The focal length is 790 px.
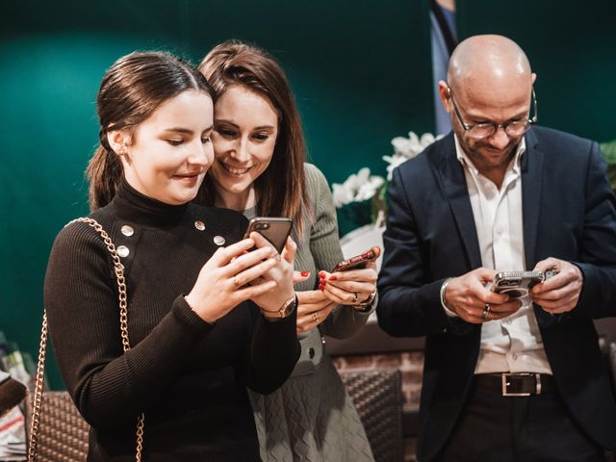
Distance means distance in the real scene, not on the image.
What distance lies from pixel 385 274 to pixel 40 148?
8.43 feet

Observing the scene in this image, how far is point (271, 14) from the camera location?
4273 millimetres

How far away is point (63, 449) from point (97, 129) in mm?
1797

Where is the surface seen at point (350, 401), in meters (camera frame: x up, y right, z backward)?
(-0.47, 0.12, -2.20)

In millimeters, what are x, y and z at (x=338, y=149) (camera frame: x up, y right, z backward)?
(441, 164, -4297)

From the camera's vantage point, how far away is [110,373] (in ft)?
4.84

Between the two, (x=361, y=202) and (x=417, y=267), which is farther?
(x=361, y=202)

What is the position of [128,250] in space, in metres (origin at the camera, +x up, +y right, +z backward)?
(-0.04, -0.36, -1.58)

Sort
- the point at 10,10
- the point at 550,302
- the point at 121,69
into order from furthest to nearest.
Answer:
the point at 10,10, the point at 550,302, the point at 121,69

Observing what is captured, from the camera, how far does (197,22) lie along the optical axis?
424cm

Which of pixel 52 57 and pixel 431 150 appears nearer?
pixel 431 150

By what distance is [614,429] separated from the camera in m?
2.24

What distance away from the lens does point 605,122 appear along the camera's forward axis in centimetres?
422

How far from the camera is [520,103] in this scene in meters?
2.19

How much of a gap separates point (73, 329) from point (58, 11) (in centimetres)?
311

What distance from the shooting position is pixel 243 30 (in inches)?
168

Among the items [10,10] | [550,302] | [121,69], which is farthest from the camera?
[10,10]

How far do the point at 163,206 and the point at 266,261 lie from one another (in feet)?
1.06

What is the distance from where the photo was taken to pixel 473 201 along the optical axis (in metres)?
2.29

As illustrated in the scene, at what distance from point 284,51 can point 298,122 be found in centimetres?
225

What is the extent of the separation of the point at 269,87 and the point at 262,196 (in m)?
0.29

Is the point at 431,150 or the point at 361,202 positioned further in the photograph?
the point at 361,202

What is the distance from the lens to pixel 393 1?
431 centimetres
